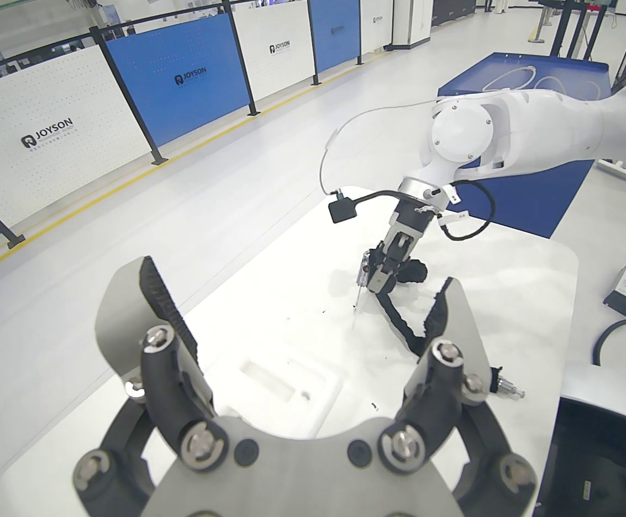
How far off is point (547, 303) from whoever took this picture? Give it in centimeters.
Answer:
45.5 cm.
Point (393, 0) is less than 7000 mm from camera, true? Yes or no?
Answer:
Yes.
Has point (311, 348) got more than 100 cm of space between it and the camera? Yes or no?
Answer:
No.
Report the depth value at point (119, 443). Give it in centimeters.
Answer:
6.8 cm.
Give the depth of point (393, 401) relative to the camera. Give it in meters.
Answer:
0.372 m.
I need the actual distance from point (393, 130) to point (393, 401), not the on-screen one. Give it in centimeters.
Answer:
265.7 cm.
